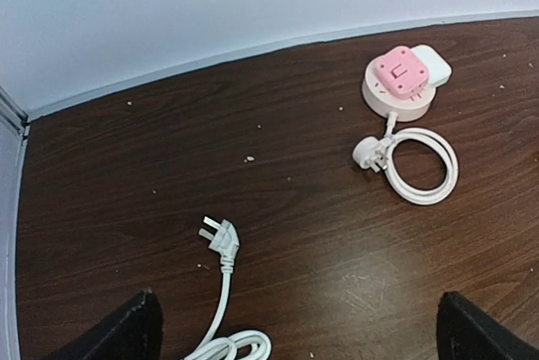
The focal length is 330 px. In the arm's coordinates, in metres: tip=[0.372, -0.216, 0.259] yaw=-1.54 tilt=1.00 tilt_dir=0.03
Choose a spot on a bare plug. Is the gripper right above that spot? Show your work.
Bare plug: at (221, 239)
Spot straight below the gripper: (301, 329)
Error right in the picture: about -0.081 m
Error up in the picture: about 0.089 m
Picture right, in the arm's axes = (cos(yaw), sin(yaw)) = (cos(-1.54), sin(-1.54)) = (0.031, -1.000)
Picture up, in the arm's axes = (-sin(yaw), cos(yaw)) = (1.000, 0.031)
Move = error right * picture right + error up * picture up = -0.081 * (0.031, -1.000) + 0.089 * (1.000, 0.031) = (0.086, 0.084) m
Target = tip + move = (0.372, -0.216) + (0.086, 0.084) = (0.458, -0.132) m
Distance to move = sqrt(0.086^2 + 0.084^2) = 0.120 m
Lined up (within 0.02 m)? 0.120 >= 0.02, so no
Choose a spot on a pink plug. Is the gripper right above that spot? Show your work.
Pink plug: at (401, 70)
Spot straight below the gripper: (301, 329)
Error right in the picture: about 0.132 m
Error up in the picture: about 0.296 m
Picture right, in the arm's axes = (cos(yaw), sin(yaw)) = (cos(-1.54), sin(-1.54)) = (0.031, -1.000)
Picture up, in the arm's axes = (-sin(yaw), cos(yaw)) = (1.000, 0.031)
Move = error right * picture right + error up * picture up = 0.132 * (0.031, -1.000) + 0.296 * (1.000, 0.031) = (0.300, -0.123) m
Target = tip + move = (0.372, -0.216) + (0.300, -0.123) = (0.672, -0.339) m
Distance to move = sqrt(0.300^2 + (-0.123)^2) = 0.324 m
Lined up (within 0.02 m)? 0.324 >= 0.02, so no
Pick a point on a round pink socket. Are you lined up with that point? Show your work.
Round pink socket: at (381, 100)
Spot straight below the gripper: (301, 329)
Error right in the picture: about 0.104 m
Error up in the picture: about 0.266 m
Picture right, in the arm's axes = (cos(yaw), sin(yaw)) = (cos(-1.54), sin(-1.54)) = (0.031, -1.000)
Picture up, in the arm's axes = (-sin(yaw), cos(yaw)) = (1.000, 0.031)
Move = error right * picture right + error up * picture up = 0.104 * (0.031, -1.000) + 0.266 * (1.000, 0.031) = (0.269, -0.096) m
Target = tip + move = (0.372, -0.216) + (0.269, -0.096) = (0.641, -0.312) m
Distance to move = sqrt(0.269^2 + (-0.096)^2) = 0.286 m
Lined up (within 0.02 m)? 0.286 >= 0.02, so no
